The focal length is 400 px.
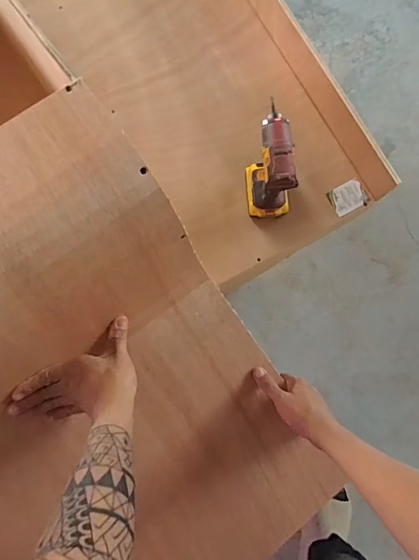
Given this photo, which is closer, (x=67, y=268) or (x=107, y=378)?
(x=67, y=268)

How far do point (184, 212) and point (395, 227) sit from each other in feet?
2.382

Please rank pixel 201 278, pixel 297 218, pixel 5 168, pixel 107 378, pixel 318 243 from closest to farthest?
1. pixel 5 168
2. pixel 107 378
3. pixel 201 278
4. pixel 297 218
5. pixel 318 243

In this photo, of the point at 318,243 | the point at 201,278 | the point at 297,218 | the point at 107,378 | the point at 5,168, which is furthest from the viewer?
the point at 318,243

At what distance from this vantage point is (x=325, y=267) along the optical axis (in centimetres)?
121.6

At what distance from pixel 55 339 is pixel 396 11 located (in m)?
1.514

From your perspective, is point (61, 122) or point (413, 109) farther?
point (413, 109)

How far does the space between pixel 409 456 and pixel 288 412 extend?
774 millimetres

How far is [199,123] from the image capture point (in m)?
0.880

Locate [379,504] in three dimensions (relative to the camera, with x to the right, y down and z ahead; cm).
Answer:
(19.5, 25.6, 48.4)

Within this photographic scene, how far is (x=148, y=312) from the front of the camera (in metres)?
0.602

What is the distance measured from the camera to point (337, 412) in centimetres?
118.1

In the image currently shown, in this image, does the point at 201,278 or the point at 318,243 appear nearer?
the point at 201,278

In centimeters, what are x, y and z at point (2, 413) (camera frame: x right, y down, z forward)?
(-28.0, 17.7, 54.9)

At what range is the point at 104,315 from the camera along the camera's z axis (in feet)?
1.826

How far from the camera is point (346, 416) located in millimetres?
1173

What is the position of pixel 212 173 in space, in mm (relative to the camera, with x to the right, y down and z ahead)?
(6, -239, 867)

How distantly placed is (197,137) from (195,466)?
655mm

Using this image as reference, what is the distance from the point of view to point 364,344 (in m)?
1.215

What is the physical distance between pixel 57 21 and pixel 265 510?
109.9cm

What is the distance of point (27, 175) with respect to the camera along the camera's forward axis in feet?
1.425

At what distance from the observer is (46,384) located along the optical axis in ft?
1.785

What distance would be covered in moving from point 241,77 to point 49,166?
2.039 ft
